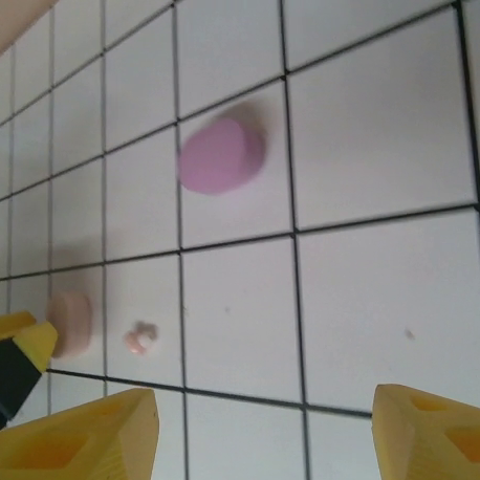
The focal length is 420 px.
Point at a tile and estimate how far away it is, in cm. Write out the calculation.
Position in the image: (379, 136)
Edge pixels: (292, 129), (463, 109)
Size in the image = sqrt((463 - 292)^2 + (129 - 109)^2) = 172 px
Actual size ≈ 9.4 cm
Depth = focal length * actual size / size in the image = 420 * 9.4 / 172 = 23.0 cm
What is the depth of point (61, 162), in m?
0.426
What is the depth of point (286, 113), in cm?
25.5
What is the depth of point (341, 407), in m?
0.222
